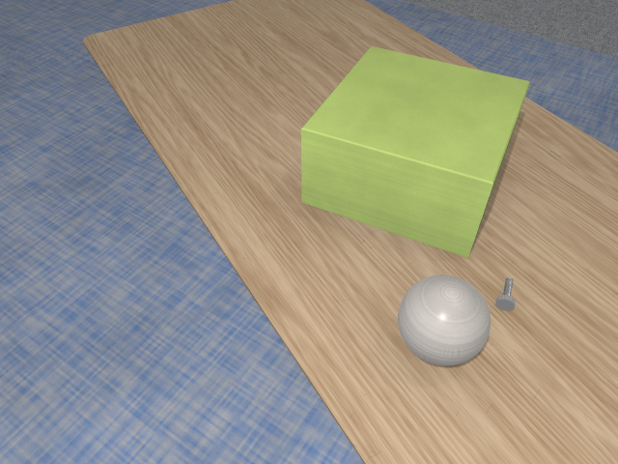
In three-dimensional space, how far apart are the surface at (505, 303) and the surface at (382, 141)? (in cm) 10.8
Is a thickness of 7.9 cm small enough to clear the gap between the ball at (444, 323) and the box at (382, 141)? No
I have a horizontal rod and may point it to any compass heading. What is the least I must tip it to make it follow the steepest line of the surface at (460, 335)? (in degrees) 53
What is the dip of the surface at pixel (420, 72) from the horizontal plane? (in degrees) 0
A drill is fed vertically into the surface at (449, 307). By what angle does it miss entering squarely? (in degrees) 22
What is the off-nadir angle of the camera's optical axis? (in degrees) 44
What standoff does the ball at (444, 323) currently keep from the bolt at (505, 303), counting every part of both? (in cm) 2.3
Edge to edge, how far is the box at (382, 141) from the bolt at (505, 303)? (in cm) 2.4
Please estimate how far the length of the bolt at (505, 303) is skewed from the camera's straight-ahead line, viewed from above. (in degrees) 22
